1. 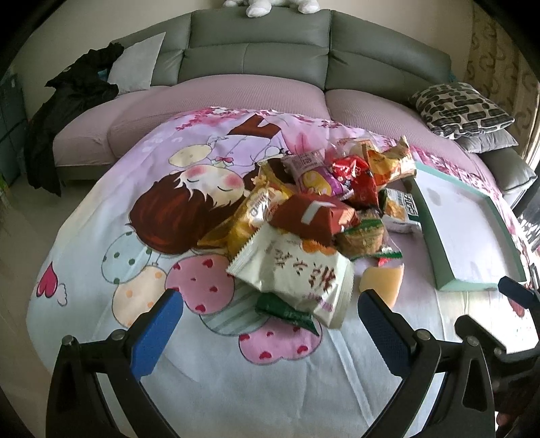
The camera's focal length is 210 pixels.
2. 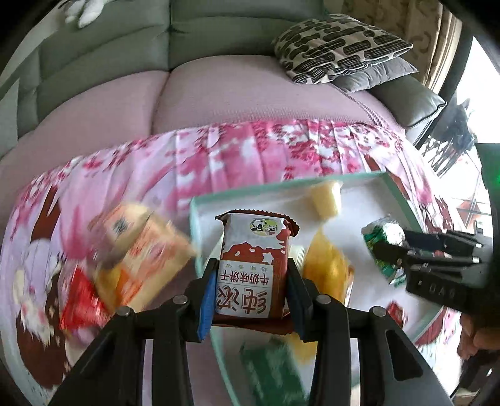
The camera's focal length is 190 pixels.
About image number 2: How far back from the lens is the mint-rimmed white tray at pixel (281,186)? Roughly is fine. 21 centimetres from the camera.
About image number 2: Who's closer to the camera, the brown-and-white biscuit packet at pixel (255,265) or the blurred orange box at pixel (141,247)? the brown-and-white biscuit packet
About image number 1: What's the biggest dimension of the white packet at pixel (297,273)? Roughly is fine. About 9 centimetres, I think.
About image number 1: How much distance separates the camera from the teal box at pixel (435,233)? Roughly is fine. About 19 centimetres from the camera.
